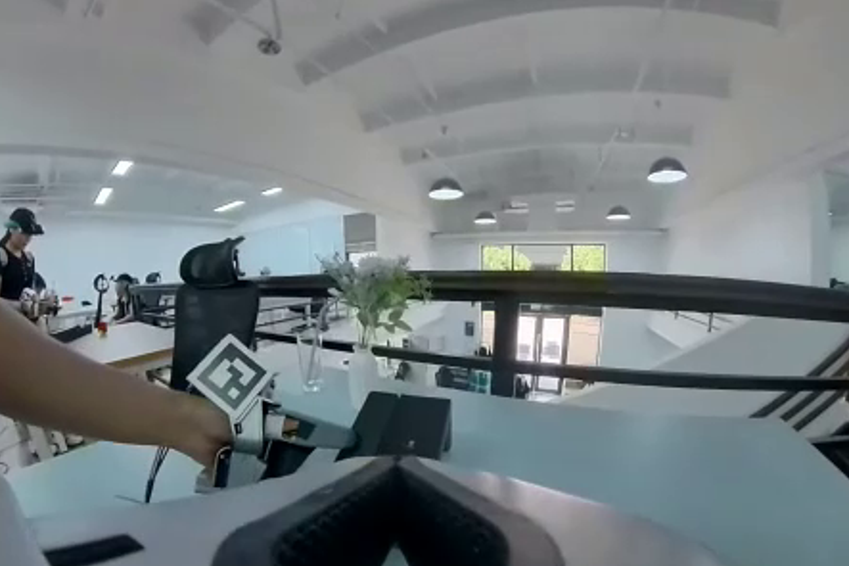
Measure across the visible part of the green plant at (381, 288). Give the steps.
True size ~ 15.5 cm
Opposite edges: (345, 301), (418, 276)
Size in the image = sqrt((418 - 345)**2 + (301 - 276)**2) = 77 px
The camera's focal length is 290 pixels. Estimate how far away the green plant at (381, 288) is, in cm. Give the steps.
Distance from the camera = focal length * true size / size in the image = 290 * 15.5 / 77 = 58.4 cm
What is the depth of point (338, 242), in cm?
598.8
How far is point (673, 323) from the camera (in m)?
4.503
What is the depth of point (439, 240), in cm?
749.4
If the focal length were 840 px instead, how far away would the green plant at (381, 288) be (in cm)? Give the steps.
Distance from the camera = focal length * true size / size in the image = 840 * 15.5 / 77 = 169.1 cm
